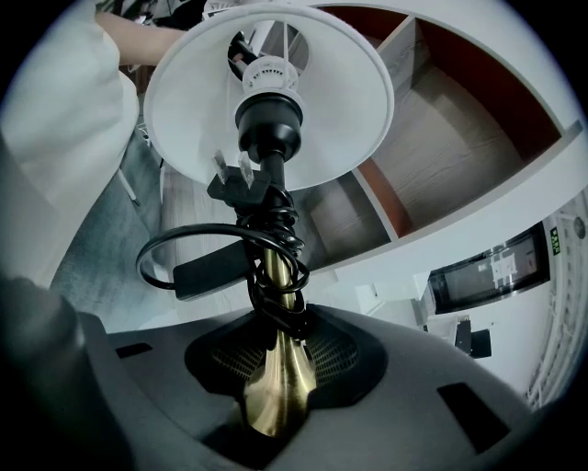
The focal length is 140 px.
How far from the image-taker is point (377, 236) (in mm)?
323

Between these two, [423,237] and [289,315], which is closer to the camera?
[289,315]

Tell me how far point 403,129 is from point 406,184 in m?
0.123

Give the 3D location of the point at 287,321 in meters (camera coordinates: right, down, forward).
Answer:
(-0.005, 0.064, 0.092)

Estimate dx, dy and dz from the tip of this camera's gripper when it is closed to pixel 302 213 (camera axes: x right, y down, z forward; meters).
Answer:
(0.039, -0.127, 0.385)

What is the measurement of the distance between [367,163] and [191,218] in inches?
17.42

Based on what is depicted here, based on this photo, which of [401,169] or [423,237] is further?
[401,169]

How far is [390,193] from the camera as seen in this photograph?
9.56 inches

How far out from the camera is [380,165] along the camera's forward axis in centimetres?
27.7

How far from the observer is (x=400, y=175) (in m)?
0.248

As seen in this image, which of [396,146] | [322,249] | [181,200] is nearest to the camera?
[396,146]

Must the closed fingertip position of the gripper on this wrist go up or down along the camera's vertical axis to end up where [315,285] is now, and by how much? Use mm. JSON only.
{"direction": "down", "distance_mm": 104}

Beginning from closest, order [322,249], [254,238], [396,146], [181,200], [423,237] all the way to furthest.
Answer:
[254,238], [423,237], [396,146], [181,200], [322,249]

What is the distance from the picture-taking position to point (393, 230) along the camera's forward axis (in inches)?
6.98

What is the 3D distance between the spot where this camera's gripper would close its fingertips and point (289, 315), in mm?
15

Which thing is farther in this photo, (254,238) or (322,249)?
(322,249)

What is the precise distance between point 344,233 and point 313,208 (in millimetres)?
148

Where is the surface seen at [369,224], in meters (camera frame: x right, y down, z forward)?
(0.198, -0.025, 0.334)

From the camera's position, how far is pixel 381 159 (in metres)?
0.272

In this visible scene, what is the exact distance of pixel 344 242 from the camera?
1.346ft

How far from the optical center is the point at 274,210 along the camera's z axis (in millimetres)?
99

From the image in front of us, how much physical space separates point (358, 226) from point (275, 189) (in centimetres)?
32.6

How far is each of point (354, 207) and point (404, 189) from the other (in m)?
0.138

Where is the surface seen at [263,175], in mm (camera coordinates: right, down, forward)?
(-23, -45, 99)

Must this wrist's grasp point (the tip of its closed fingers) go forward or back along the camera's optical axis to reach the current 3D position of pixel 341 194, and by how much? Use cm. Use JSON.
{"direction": "forward", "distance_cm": 27.7}

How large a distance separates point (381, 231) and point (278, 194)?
1.022ft

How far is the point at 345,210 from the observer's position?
38.4cm
